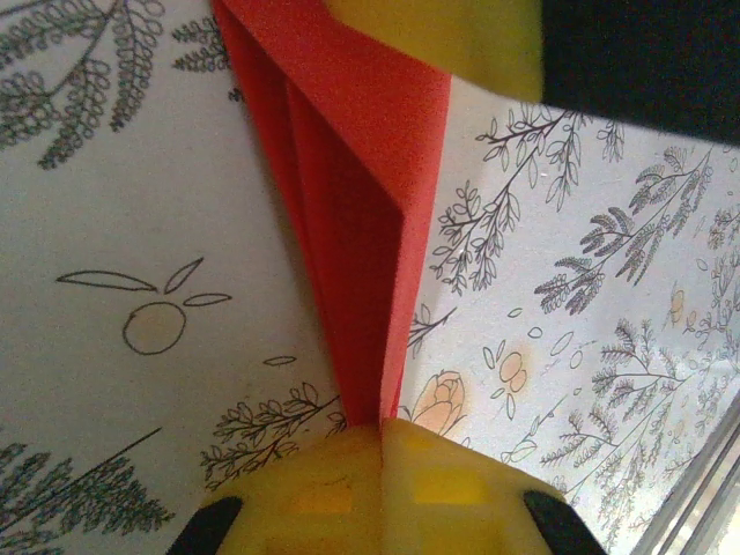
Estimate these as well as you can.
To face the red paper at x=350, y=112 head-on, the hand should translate 0.6 centimeters left and 6.4 centimeters up.
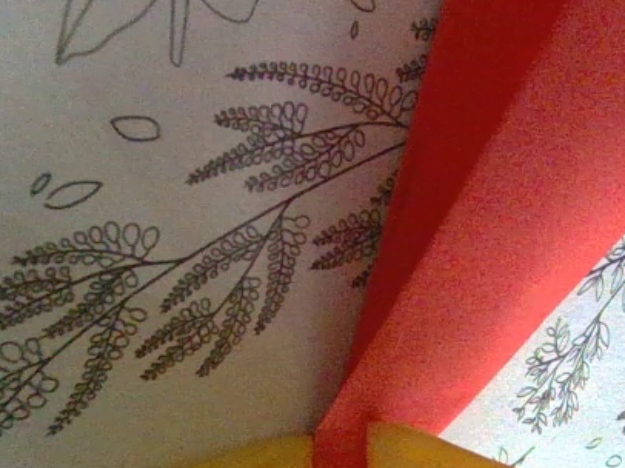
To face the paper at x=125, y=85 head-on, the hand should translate 2.5 centimeters left and 5.7 centimeters up.
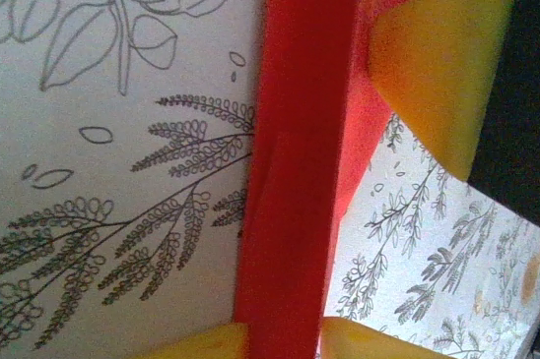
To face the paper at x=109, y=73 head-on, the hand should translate 3.1 centimeters left and 6.2 centimeters up.
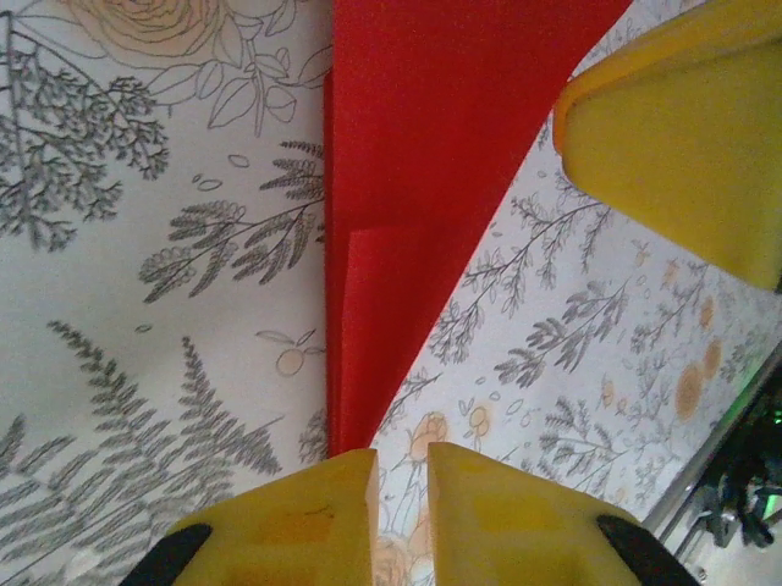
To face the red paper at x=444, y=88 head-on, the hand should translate 1.4 centimeters right and 6.5 centimeters up.
